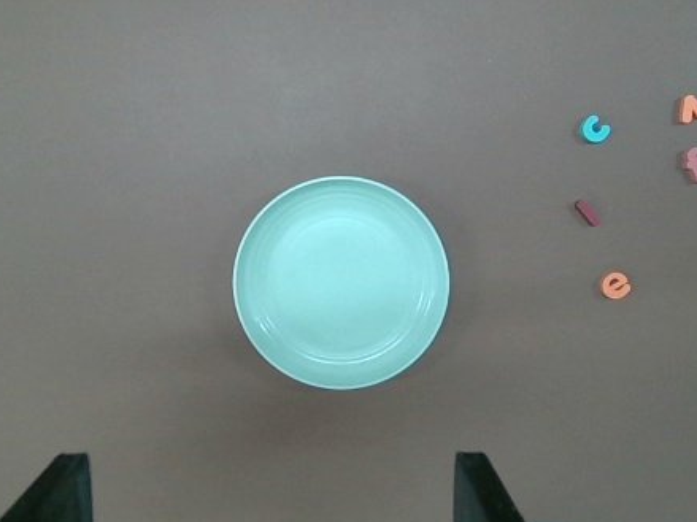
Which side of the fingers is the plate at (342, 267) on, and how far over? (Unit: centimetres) Should be 3.7 centimetres right.
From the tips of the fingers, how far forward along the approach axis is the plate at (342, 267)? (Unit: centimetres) Approx. 41.8 centimetres.
